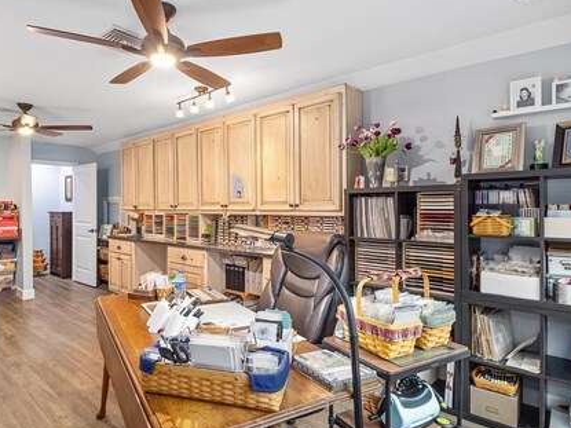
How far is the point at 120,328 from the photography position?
70.9 inches

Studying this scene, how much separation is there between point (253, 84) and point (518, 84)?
206 cm

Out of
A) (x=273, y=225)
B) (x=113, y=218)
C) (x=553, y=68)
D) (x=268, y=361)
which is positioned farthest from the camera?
(x=113, y=218)

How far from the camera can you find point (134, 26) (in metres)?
2.38

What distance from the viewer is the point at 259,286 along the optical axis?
4111 millimetres

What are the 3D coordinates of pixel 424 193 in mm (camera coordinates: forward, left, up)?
(3002, -988, 153)

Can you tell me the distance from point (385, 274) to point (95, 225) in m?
5.10

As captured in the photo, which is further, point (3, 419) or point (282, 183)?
point (282, 183)

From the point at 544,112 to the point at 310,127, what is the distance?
1678 millimetres

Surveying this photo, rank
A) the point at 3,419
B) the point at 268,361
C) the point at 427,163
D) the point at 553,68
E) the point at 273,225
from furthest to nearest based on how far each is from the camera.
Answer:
1. the point at 273,225
2. the point at 427,163
3. the point at 553,68
4. the point at 3,419
5. the point at 268,361

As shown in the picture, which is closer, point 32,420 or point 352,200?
point 32,420

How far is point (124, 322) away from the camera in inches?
73.9

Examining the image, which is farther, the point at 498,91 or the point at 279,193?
the point at 279,193

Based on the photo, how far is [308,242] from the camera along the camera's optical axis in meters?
2.47

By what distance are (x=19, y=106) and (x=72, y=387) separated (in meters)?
2.99

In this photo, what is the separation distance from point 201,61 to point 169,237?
286 cm

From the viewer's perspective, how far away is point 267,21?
8.01 ft

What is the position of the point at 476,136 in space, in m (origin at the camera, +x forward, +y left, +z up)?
(2.96, -1.32, 0.55)

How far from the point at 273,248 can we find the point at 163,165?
2228mm

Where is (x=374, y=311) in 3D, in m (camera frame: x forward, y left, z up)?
(1.58, -0.34, -0.38)

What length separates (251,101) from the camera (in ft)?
13.9

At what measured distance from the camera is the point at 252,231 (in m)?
1.34

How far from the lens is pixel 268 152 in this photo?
394 cm
